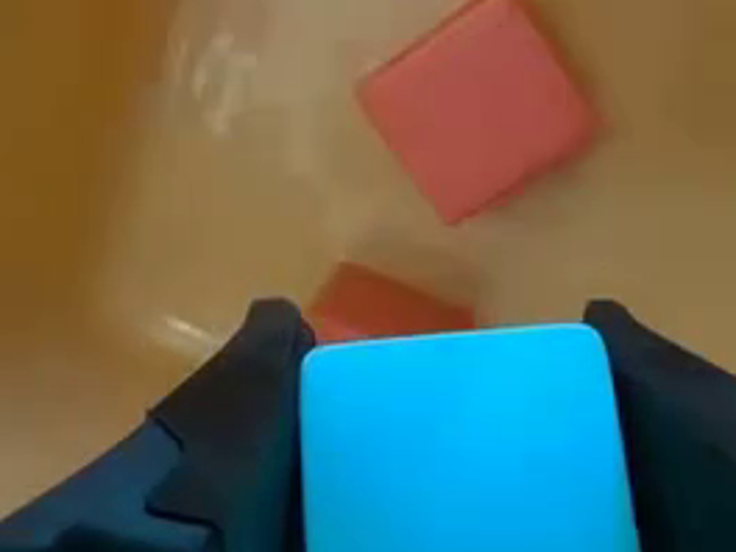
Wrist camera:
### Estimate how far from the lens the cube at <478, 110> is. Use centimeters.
I'd say 16.9 centimeters.

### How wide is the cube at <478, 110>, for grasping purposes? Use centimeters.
3.5 centimeters, roughly.

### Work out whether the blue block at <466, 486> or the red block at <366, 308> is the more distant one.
The red block, by depth.

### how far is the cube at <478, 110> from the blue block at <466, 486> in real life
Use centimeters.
Around 10.1 centimeters, point to point.

